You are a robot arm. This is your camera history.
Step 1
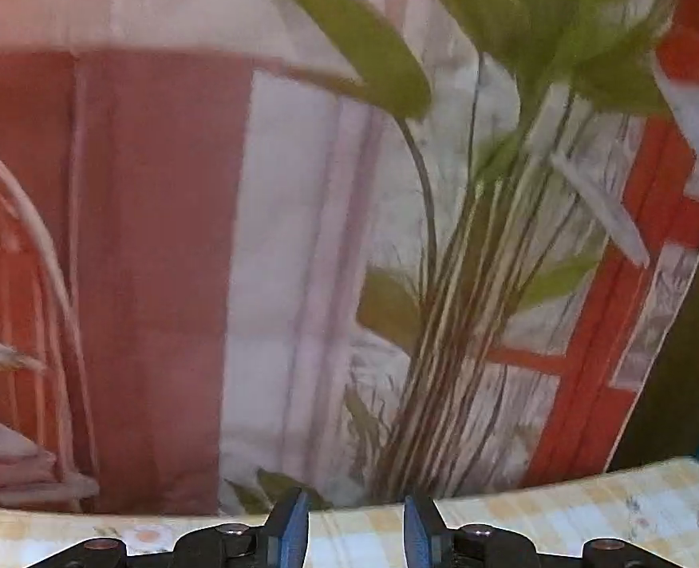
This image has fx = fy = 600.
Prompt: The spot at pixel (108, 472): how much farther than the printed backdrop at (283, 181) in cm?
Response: 9.3

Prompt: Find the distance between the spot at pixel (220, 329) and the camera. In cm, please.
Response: 42.5

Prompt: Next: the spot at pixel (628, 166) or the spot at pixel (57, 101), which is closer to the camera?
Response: spot at pixel (57, 101)

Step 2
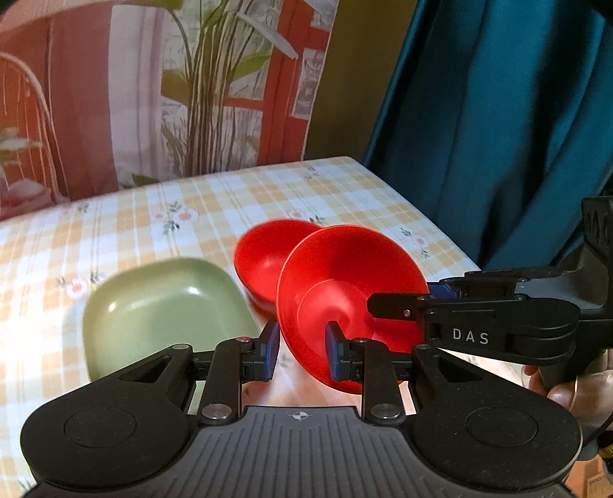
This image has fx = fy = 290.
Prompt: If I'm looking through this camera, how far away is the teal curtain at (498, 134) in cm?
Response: 31.6

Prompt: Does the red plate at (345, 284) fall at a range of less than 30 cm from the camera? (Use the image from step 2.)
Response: Yes.

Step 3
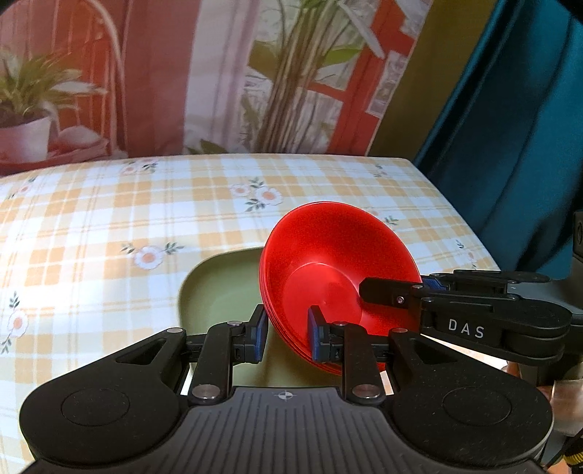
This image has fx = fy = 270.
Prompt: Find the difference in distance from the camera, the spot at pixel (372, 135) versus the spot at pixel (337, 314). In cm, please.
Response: 34.8

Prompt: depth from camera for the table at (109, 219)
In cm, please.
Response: 27.3

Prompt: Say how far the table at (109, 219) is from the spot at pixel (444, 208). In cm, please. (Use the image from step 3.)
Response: 56.3

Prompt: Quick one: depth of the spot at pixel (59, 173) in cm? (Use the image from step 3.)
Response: 29.9

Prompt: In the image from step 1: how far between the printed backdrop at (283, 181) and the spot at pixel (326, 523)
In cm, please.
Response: 26.0

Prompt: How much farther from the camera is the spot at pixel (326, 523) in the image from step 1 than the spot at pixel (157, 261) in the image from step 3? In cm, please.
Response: 18.1

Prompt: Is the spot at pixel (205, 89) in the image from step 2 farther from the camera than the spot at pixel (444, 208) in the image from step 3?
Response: No.

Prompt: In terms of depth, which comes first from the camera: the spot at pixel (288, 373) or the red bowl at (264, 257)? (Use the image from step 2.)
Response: spot at pixel (288, 373)

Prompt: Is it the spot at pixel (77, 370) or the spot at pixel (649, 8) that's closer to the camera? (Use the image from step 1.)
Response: spot at pixel (649, 8)

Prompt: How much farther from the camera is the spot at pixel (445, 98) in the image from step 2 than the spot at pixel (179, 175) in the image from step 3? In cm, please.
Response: 5.4

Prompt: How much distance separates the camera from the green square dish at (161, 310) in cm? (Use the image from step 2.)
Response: 24.9

